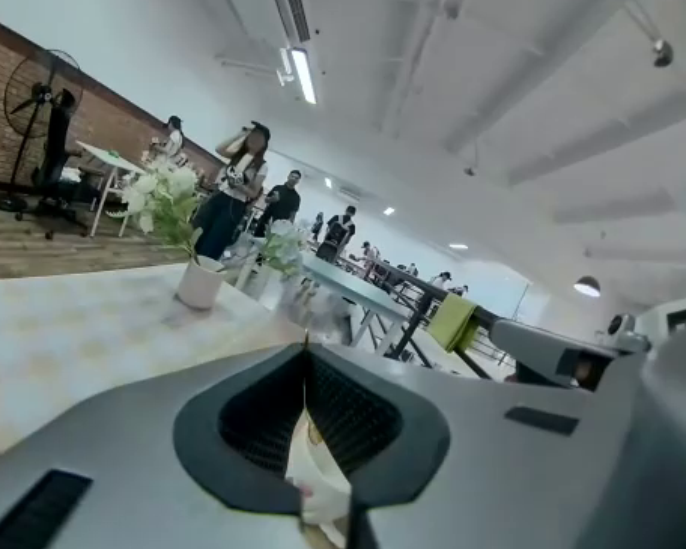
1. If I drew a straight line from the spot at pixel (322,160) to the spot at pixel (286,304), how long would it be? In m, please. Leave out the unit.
3.15
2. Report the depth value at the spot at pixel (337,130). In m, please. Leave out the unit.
4.08
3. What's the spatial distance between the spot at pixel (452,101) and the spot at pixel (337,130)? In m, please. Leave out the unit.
2.31
